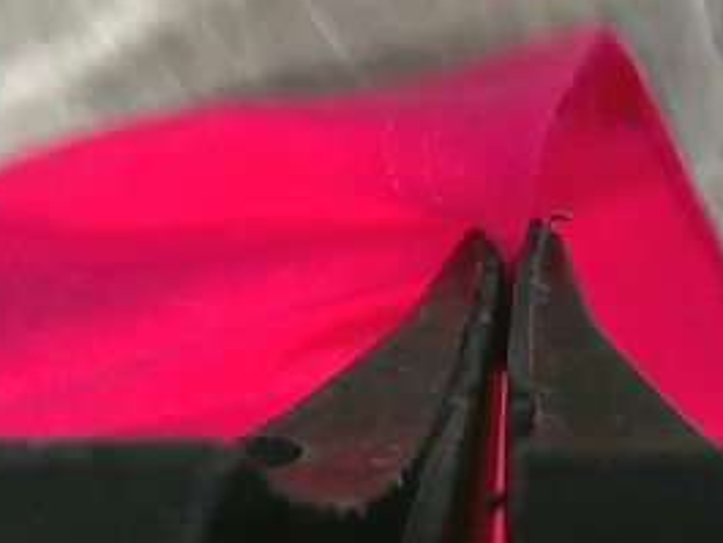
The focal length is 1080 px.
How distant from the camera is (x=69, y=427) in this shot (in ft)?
0.845

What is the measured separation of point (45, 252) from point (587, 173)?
119 millimetres

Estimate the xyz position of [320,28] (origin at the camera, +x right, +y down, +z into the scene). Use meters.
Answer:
(-0.009, -0.053, 0.235)

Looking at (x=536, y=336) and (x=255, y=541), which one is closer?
(x=255, y=541)

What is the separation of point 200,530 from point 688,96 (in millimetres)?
214

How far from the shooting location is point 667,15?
0.227 m

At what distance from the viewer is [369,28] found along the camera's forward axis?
0.768ft

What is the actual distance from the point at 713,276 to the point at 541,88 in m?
0.060

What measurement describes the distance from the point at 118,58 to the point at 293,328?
0.230 feet

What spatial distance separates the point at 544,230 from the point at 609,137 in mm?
93

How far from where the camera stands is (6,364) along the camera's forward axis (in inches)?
9.98

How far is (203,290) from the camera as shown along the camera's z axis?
0.248 meters

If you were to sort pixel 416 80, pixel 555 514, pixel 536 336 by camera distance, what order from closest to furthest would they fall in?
pixel 555 514
pixel 536 336
pixel 416 80

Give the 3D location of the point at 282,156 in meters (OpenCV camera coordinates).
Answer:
(-0.016, -0.025, 0.234)

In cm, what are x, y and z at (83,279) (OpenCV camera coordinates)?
(-5.9, 0.1, 24.9)

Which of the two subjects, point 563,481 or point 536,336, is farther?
point 536,336

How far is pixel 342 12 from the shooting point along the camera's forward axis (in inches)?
9.21

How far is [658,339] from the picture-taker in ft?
0.784

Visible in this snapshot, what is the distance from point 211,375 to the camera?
25.4cm

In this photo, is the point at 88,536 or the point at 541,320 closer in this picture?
the point at 88,536

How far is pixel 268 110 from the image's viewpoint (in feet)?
0.776

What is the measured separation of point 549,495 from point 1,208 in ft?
0.754

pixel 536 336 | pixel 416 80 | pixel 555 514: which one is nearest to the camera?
pixel 555 514
